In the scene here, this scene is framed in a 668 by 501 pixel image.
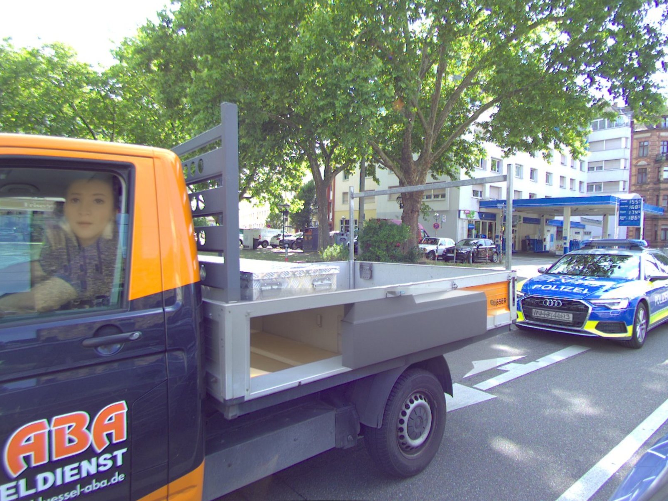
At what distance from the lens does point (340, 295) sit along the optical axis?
4706 mm

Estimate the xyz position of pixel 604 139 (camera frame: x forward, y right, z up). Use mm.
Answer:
(56984, 36845, 14579)

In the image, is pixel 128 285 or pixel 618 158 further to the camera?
pixel 618 158

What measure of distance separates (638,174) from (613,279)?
61093 mm

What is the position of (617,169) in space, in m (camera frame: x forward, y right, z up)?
(55.72, 37.76, 10.36)

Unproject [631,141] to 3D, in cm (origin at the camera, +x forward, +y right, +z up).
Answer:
(5535, 3933, 1394)

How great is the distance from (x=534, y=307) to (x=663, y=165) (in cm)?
6168

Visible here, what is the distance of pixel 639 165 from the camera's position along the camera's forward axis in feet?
181

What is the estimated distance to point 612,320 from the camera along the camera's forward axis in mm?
6005

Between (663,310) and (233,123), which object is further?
(663,310)

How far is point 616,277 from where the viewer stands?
667 cm

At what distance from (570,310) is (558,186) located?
172 feet

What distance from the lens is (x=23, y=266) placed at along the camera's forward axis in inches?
72.8

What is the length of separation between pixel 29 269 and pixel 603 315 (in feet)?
22.1

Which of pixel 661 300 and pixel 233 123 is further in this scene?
pixel 661 300

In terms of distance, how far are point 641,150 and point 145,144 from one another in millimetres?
68229

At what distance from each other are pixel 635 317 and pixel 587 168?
60.9 meters

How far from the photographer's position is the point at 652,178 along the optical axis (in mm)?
54023

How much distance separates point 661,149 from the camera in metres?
53.5

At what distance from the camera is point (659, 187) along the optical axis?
53375mm

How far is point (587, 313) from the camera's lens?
611 centimetres

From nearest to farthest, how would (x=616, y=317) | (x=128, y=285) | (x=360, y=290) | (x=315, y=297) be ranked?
(x=128, y=285) < (x=315, y=297) < (x=360, y=290) < (x=616, y=317)

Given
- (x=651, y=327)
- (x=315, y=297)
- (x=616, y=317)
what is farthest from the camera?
(x=651, y=327)
